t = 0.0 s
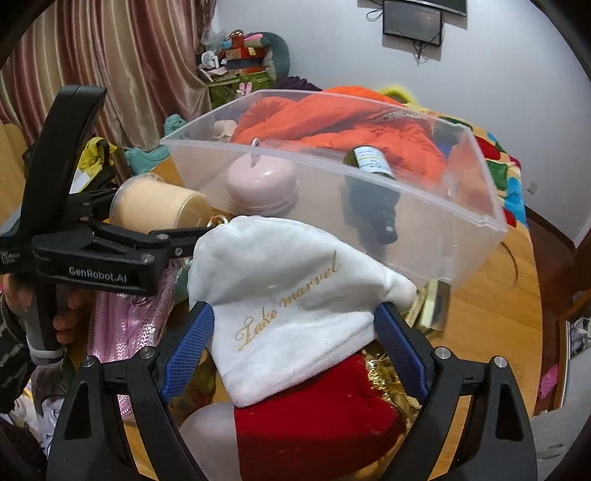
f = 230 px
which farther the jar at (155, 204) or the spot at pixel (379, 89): spot at pixel (379, 89)
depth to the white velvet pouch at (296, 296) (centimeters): 10.5
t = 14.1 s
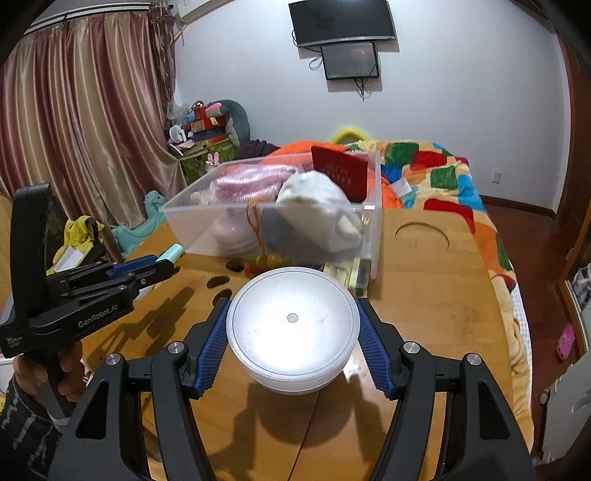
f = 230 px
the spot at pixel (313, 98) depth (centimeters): 152.3
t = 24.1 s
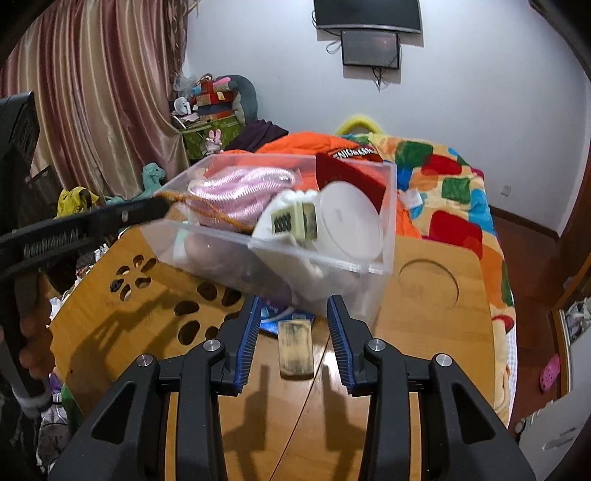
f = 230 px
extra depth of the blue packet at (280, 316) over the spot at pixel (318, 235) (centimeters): 3.0
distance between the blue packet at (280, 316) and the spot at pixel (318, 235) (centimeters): 7.5
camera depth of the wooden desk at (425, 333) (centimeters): 15.9
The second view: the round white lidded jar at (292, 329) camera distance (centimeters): 9.6
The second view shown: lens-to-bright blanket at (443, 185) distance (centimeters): 57.8
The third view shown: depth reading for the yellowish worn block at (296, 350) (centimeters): 14.6
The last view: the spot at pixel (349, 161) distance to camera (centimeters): 23.6
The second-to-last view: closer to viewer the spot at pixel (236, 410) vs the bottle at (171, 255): spot at pixel (236, 410)
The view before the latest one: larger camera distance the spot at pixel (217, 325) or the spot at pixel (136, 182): spot at pixel (136, 182)
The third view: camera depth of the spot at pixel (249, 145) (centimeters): 97.3
